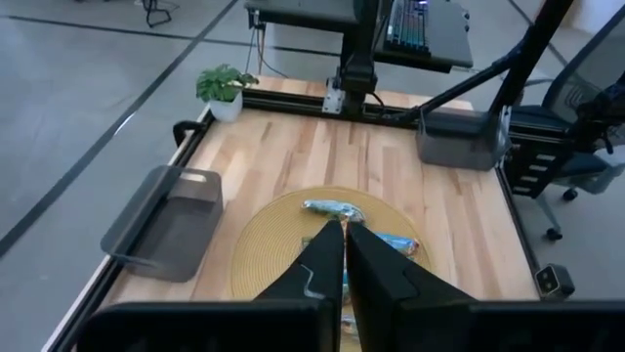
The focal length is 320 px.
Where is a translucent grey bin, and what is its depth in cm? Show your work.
Pixel: (157, 238)
Edges: (140, 275), (188, 169)
Apparent size = √((188 − 140)² + (275 − 169)²) = 116 px
Real size ≈ 20.7 cm
Depth = focal length × real size ÷ apparent size = 320 × 20.7 ÷ 116 = 57.1 cm
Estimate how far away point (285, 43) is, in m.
2.917
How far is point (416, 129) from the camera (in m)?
0.841
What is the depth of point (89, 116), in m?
2.097
